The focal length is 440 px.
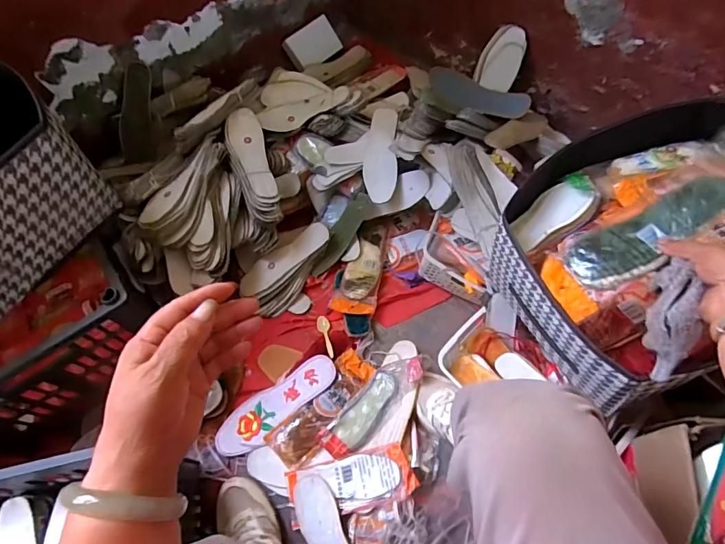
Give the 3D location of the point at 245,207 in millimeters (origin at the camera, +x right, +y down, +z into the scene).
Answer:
(-237, -131, 884)

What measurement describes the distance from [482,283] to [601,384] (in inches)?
11.58

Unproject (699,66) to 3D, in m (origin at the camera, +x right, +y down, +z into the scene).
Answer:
(0.628, -0.383, 0.813)

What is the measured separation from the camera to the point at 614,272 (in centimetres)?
48.9

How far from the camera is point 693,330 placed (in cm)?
43.1

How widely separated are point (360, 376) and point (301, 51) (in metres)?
0.965

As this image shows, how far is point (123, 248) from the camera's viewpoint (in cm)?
77.9

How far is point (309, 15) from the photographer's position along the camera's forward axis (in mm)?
1277

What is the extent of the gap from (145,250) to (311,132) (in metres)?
0.425

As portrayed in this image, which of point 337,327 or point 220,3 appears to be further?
point 220,3

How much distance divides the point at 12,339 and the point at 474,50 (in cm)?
122.6

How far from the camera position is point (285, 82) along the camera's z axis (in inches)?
40.41

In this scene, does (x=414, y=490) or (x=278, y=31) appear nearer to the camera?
(x=414, y=490)

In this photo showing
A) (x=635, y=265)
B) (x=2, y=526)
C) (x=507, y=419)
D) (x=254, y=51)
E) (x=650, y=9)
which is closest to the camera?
(x=507, y=419)

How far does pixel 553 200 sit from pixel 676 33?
1.473ft

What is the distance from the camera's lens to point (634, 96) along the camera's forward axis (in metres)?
0.929

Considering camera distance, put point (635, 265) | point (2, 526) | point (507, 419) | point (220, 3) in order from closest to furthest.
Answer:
point (507, 419), point (635, 265), point (2, 526), point (220, 3)

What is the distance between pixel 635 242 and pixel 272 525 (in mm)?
666

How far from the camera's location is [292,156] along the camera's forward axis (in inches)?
38.02

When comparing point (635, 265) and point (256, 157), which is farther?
point (256, 157)

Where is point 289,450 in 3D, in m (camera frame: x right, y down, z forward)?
(-0.127, 0.311, 0.757)

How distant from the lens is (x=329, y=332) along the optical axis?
871 millimetres

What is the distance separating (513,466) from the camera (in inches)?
13.11
